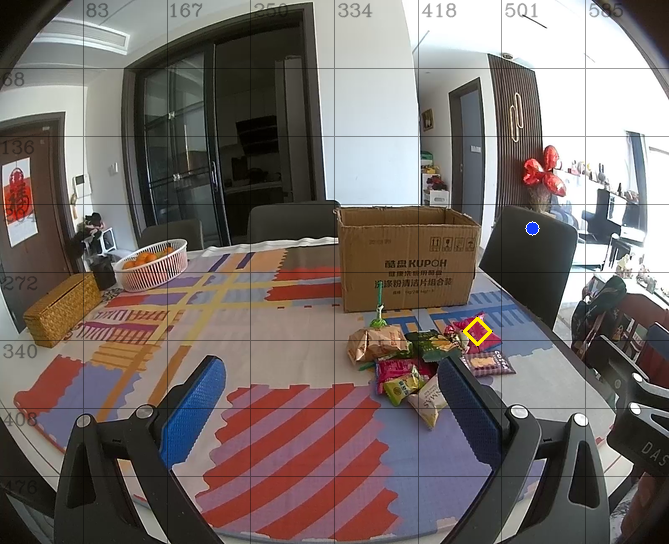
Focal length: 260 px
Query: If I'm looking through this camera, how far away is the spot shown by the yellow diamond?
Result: The camera is 32.1 cm from the spot shown by the yellow diamond.
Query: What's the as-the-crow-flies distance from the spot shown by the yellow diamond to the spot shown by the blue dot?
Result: 64.6 cm or so.
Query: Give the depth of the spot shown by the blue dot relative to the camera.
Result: About 66.7 cm from the camera.
